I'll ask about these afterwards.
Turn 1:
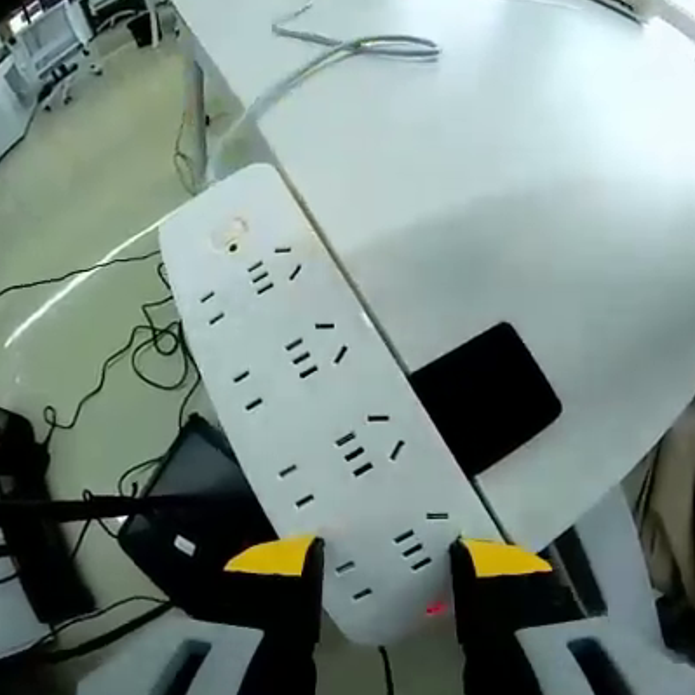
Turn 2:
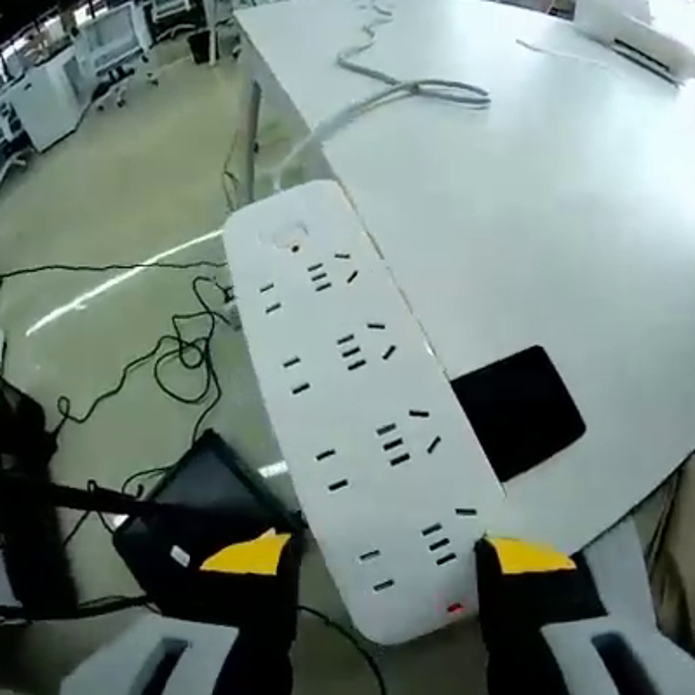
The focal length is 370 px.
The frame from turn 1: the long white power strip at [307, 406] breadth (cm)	7.2
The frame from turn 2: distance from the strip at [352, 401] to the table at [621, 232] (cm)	22.8
